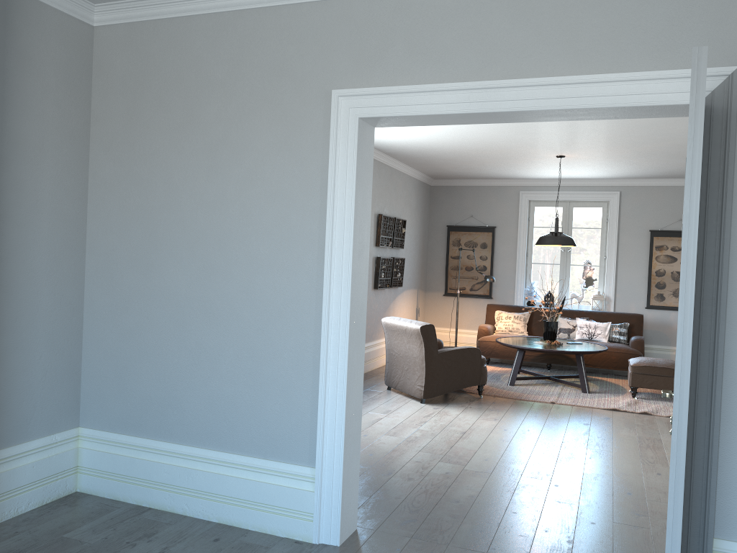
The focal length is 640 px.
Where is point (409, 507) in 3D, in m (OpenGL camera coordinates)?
(0.23, -1.33, -3.61)

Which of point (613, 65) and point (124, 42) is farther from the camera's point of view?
point (124, 42)

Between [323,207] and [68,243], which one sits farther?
[68,243]

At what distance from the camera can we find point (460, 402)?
645 centimetres

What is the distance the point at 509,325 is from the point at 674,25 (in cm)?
678

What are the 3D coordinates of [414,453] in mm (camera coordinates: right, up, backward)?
(333, -1318, -4653)

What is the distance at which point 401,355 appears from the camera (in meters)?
6.63

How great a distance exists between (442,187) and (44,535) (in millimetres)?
8193

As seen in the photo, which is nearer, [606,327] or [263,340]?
[263,340]

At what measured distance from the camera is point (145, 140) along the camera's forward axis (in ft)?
11.5

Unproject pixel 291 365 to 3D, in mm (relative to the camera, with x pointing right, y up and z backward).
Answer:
(-384, -465, -3194)

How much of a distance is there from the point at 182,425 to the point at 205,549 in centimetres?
68

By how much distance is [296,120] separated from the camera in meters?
3.18

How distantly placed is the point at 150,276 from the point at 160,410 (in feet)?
2.42

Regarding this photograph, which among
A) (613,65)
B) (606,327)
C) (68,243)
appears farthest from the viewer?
(606,327)

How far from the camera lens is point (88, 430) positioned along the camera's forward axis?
12.0 feet

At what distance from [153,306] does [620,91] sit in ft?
8.38

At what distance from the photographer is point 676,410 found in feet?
6.28

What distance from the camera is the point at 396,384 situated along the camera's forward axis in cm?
669

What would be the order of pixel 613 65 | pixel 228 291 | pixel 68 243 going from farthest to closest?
pixel 68 243 → pixel 228 291 → pixel 613 65

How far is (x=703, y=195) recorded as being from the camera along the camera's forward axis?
2522 millimetres

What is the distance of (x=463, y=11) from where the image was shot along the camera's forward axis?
288 centimetres

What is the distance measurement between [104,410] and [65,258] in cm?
89
